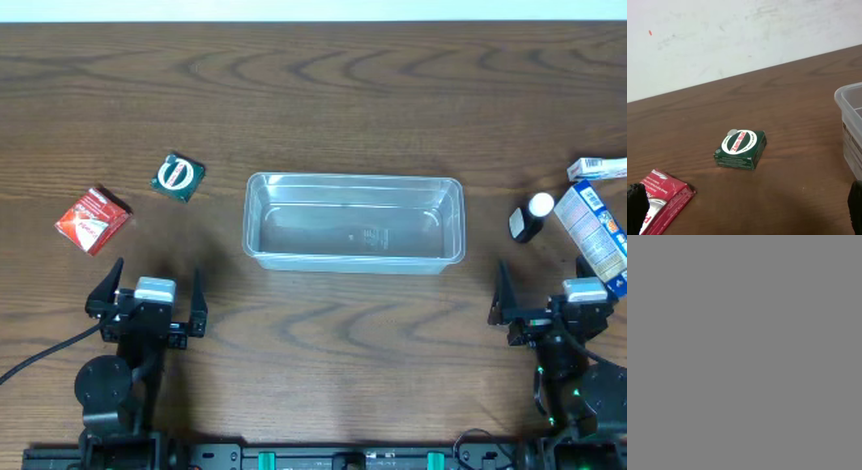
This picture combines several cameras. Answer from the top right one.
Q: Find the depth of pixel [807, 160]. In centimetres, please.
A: About 30.4 centimetres
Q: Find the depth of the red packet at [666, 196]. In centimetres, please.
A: About 26.4 centimetres
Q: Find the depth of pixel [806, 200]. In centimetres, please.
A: About 25.5 centimetres
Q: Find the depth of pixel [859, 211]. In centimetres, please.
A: About 8.6 centimetres
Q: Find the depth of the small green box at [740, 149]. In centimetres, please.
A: About 31.4 centimetres
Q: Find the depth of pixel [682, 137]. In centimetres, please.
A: About 42.1 centimetres
